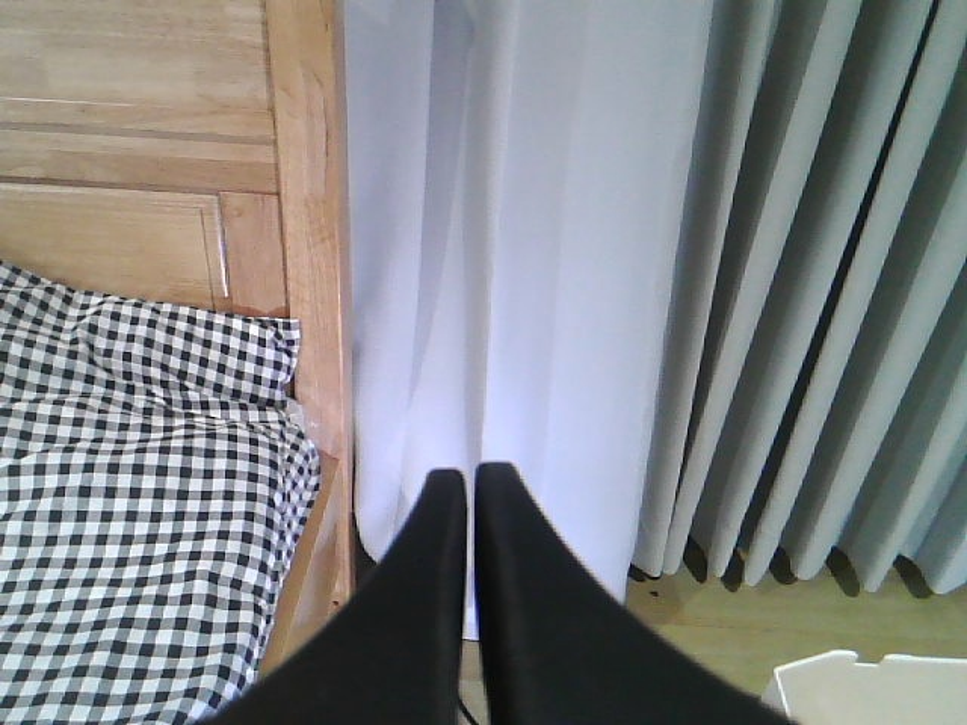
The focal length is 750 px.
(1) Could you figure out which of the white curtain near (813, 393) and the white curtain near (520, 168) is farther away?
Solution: white curtain near (813, 393)
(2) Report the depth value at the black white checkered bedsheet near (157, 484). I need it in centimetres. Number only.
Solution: 70.4
